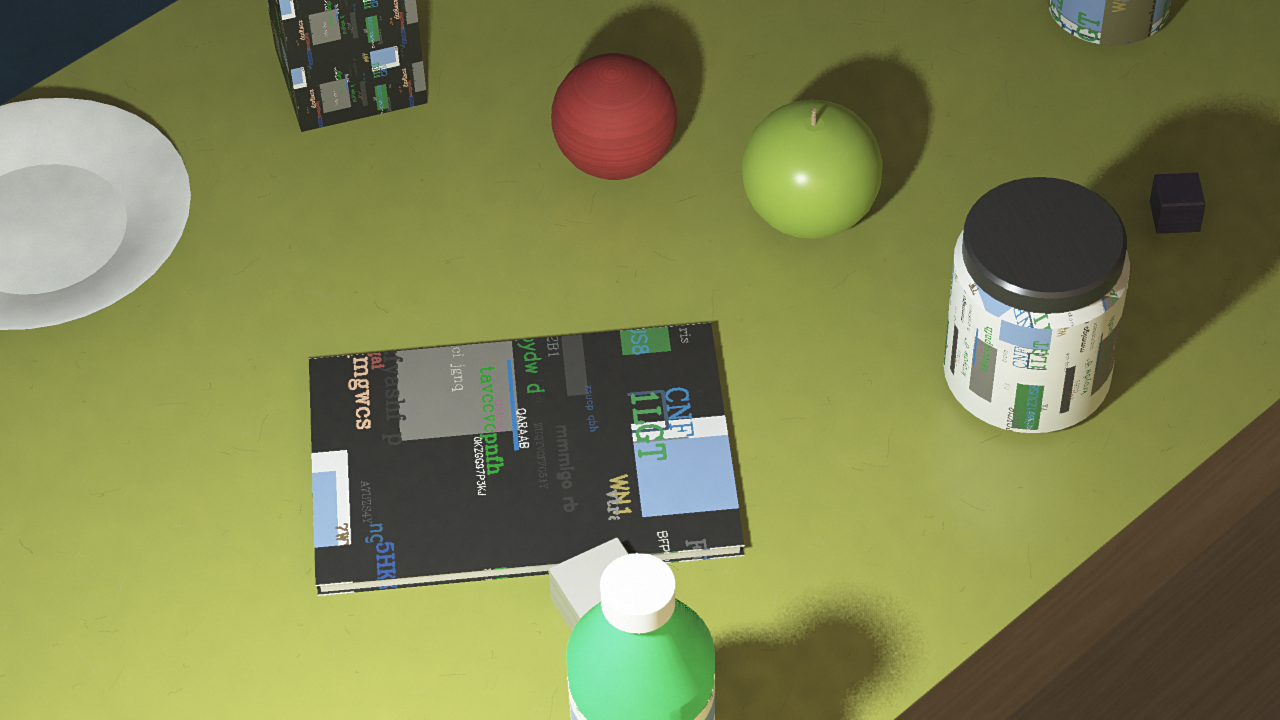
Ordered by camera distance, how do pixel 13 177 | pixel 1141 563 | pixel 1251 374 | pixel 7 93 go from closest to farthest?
pixel 1141 563 < pixel 1251 374 < pixel 13 177 < pixel 7 93

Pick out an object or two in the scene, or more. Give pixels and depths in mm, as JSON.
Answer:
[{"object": "ball", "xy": [614, 116], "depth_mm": 1441}, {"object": "book", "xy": [518, 457], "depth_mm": 1364}]

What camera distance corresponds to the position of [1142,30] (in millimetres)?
1534

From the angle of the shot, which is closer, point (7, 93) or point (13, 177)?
point (13, 177)

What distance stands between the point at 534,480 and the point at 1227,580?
0.599 metres

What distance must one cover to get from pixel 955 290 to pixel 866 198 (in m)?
0.109

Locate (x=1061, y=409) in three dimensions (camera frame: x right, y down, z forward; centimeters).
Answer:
(20.5, 2.4, 135.8)

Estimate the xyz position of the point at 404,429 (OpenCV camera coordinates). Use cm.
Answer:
(-11.6, 3.4, 137.7)

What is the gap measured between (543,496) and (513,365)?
8.3 centimetres

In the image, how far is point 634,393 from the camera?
1388mm

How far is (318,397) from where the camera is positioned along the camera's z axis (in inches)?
54.75

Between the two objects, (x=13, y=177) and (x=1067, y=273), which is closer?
(x=1067, y=273)

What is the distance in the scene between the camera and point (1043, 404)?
1.353 m

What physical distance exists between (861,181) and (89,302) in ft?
1.307

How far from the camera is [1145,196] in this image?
4.840 feet

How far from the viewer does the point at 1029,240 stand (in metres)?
1.317

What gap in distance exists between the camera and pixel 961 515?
4.420 ft

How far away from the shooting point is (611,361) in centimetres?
140.1
